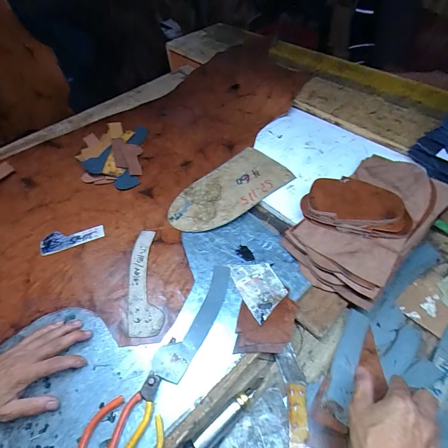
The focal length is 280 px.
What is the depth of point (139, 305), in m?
0.497
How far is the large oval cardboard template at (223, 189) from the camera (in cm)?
61.6
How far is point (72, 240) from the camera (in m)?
0.558
